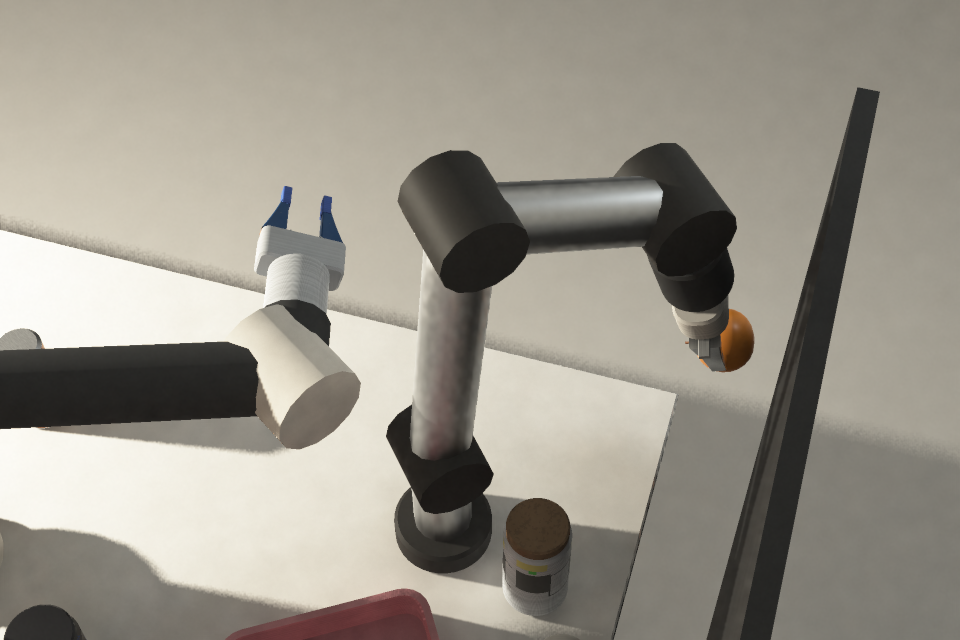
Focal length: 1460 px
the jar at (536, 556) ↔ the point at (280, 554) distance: 1.0 feet.
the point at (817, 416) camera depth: 9.1 feet.
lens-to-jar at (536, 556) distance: 4.8 feet.
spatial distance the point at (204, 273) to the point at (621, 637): 3.7 feet.
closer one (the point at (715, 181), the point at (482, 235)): The point at (482, 235).
